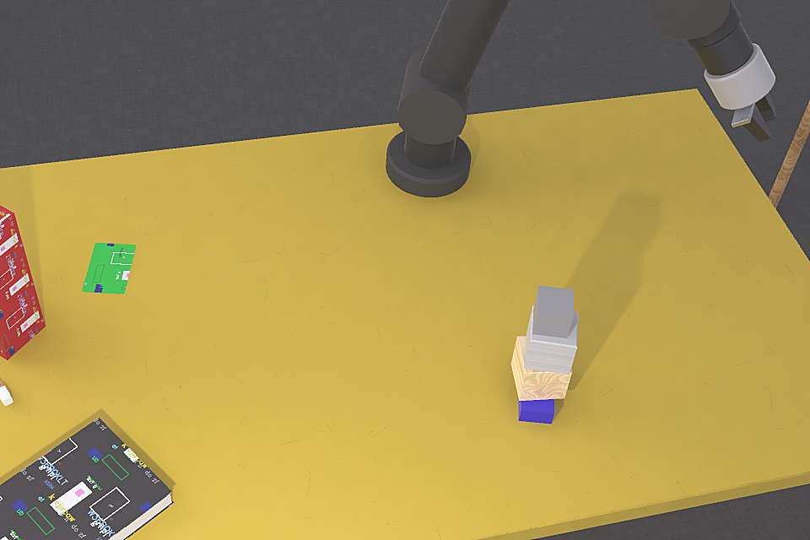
What is the depth value of the cube at (551, 349)? Its depth is about 125 centimetres.
depth of the card at (109, 268) It's roughly 145 centimetres from the lens.
Is the block at (553, 311) more remote from the camera than the point at (804, 42)? (yes/no) no
Please compare the point at (346, 329) and the point at (26, 519) and say which is nearer to the camera. The point at (26, 519) is in front.
Is the separation between the point at (56, 519) and the camera under 80 centimetres? (yes/no) no
